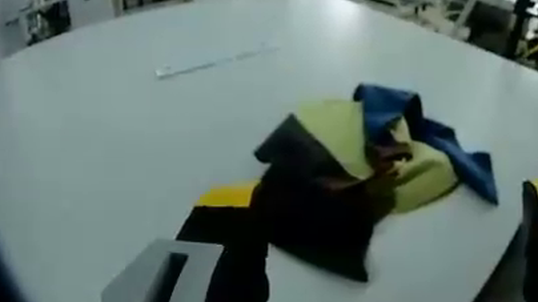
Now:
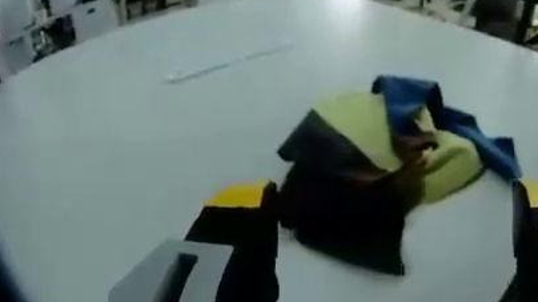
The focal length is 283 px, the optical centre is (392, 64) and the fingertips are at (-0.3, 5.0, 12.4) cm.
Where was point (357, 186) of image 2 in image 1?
[328, 193]
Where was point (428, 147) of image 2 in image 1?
[401, 157]
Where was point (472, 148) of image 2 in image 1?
[446, 161]
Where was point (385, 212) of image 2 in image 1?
[354, 220]
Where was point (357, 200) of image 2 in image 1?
[328, 206]
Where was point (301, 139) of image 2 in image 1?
[278, 142]
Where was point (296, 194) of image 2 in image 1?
[270, 197]
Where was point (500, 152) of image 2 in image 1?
[475, 167]
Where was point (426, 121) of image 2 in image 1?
[402, 132]
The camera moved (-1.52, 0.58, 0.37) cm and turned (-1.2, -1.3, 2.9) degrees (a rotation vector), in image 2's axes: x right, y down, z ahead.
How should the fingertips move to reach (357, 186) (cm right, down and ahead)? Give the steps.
Same point in image 1: (328, 193)
Lens distortion: too large to triangulate
Depth ≈ 23.0 cm
Right of the camera ≈ -3.1 cm
Down from the camera ≈ 10.7 cm
From the fingertips = (right, down, depth) - fingertips = (-3.1, 10.7, 23.0) - (-0.3, 5.0, 12.4) = (-2.8, 5.7, 10.6) cm
Between the fingers? no
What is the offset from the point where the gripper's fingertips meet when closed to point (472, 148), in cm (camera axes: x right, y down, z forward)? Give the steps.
Same point in image 1: (446, 161)
Lens distortion: small
Without the rotation = (446, 161) rotated by (1.2, 1.3, -2.9) degrees = (457, 152)
Disparity in x = 457 - 472 = -15 px
Pixels from centre = 457 - 392 = 65 px
Depth = (focal length × move right - pixels from centre × move ahead) / disparity = (283 × (-1.52) - 65 × 0.37) / (-15) = (-430.16 - 24.05) / (-15) = -454.21 / (-15) = 30.3 cm
Right of the camera ≈ 9.0 cm
Down from the camera ≈ 9.5 cm
From the fingertips = (right, down, depth) - fingertips = (9.0, 9.5, 30.3) - (-0.3, 5.0, 12.4) = (9.3, 4.5, 17.9) cm
Between the fingers? no
